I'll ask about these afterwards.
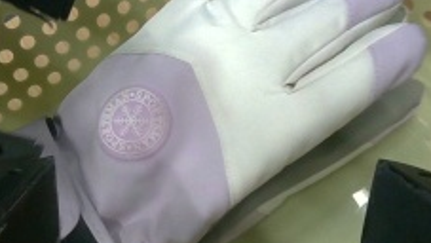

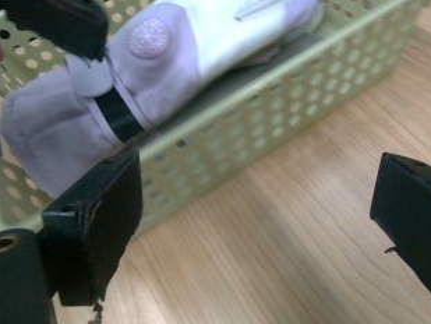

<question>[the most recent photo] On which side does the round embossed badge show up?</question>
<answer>left</answer>
